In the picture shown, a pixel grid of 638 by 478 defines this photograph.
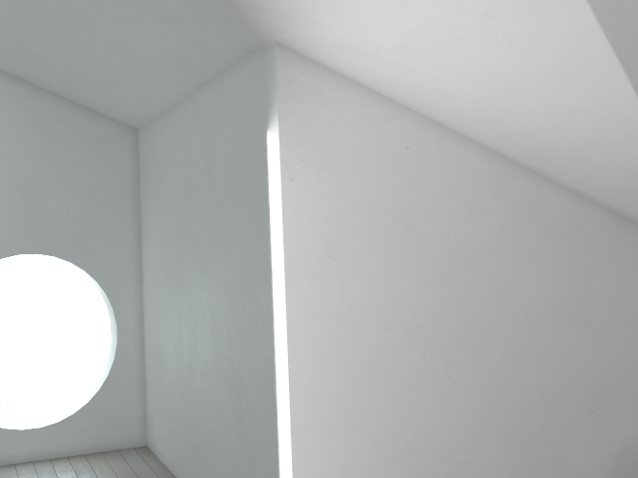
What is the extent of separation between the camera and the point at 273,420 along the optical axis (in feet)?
13.7

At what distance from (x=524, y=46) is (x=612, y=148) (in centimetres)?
94

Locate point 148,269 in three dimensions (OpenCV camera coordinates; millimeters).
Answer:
(-1367, 246, 6785)

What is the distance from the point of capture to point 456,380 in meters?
4.31

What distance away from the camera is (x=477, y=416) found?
4.35m

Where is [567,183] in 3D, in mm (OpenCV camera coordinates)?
(1330, -300, 4526)

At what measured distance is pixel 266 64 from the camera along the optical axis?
160 inches

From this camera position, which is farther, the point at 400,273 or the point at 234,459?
the point at 234,459

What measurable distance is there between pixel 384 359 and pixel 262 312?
645 millimetres

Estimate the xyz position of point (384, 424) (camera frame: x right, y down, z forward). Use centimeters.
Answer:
(32, 89, 415)

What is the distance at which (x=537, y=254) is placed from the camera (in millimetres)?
4509

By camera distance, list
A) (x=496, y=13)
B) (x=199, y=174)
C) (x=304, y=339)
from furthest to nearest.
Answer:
1. (x=199, y=174)
2. (x=304, y=339)
3. (x=496, y=13)

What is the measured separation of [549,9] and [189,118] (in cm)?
310

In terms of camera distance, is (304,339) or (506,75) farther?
(304,339)

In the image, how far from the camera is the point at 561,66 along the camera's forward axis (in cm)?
318

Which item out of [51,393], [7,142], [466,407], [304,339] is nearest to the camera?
[304,339]

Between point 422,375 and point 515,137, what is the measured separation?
1256mm

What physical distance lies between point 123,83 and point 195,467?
2.59 metres

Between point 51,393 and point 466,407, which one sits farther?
point 51,393

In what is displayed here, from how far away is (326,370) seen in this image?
13.2ft

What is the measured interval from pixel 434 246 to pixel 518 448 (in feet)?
3.76

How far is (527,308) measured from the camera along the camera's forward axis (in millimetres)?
4483

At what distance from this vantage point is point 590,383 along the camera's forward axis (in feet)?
15.2
